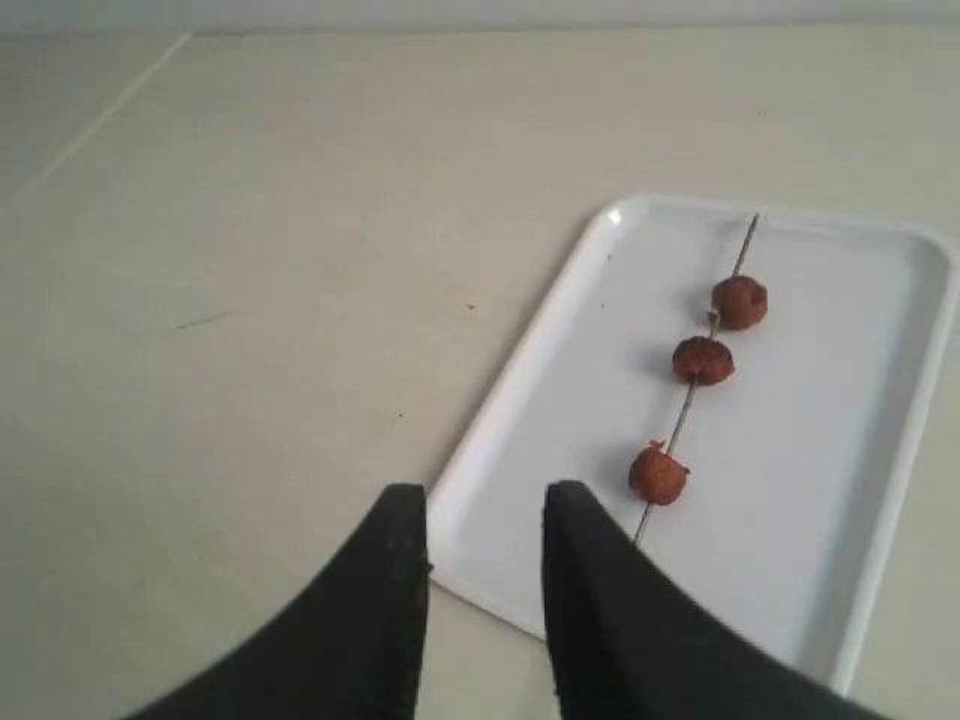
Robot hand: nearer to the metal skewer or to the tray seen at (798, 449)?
the tray
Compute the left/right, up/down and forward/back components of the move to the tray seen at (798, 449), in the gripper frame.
14.5 cm right; 9.3 cm down; 19.2 cm forward
